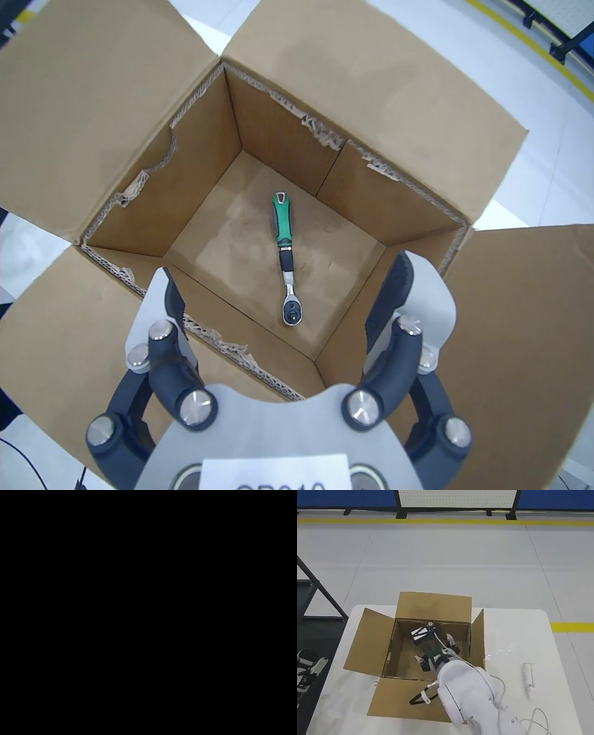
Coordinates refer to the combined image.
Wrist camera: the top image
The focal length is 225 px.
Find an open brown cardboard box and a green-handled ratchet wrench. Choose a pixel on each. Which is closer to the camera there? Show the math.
Open brown cardboard box: pixel (278, 131), depth ≈ 26.0 cm
Green-handled ratchet wrench: pixel (283, 260), depth ≈ 32.8 cm
Depths: 26.0 < 32.8
Closer to the camera: open brown cardboard box
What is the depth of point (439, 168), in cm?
20.6
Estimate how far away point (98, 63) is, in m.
0.165
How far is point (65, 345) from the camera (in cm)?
16.5
